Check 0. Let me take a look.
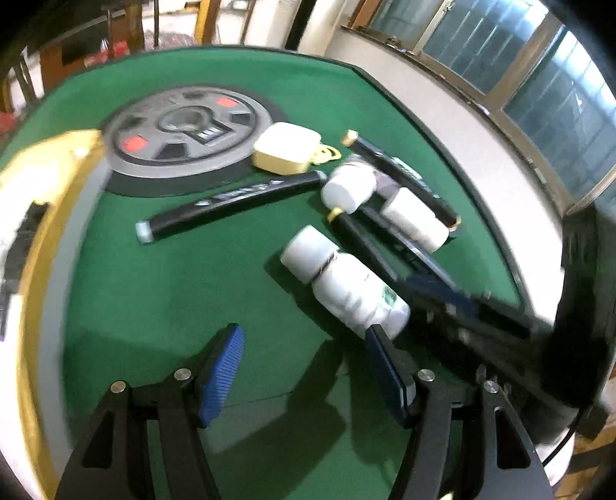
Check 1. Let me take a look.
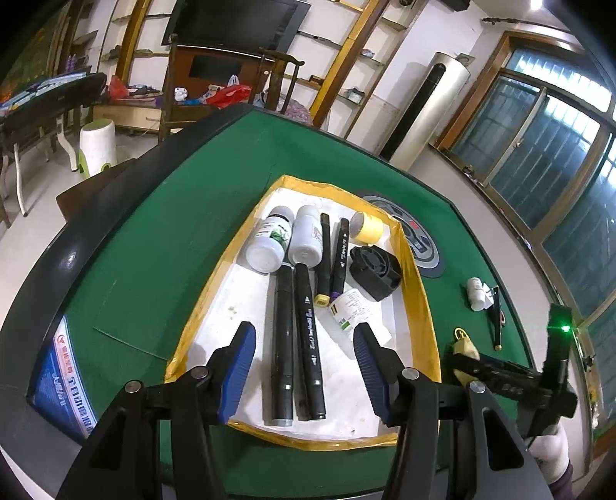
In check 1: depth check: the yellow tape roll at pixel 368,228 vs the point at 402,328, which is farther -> yellow tape roll at pixel 368,228
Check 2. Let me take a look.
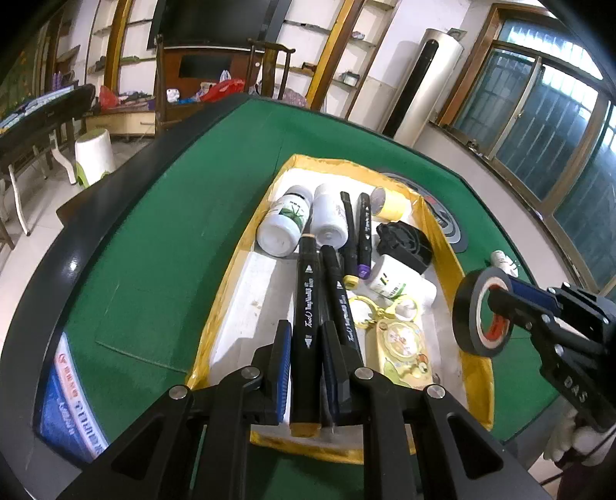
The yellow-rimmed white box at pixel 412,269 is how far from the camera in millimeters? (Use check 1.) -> 259
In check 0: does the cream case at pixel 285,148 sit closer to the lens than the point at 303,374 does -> Nope.
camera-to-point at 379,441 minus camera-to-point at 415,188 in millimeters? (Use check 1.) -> -570
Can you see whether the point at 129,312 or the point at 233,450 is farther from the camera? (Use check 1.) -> point at 129,312
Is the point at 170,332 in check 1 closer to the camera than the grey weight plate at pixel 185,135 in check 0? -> Yep.
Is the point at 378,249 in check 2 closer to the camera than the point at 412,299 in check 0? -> Nope.
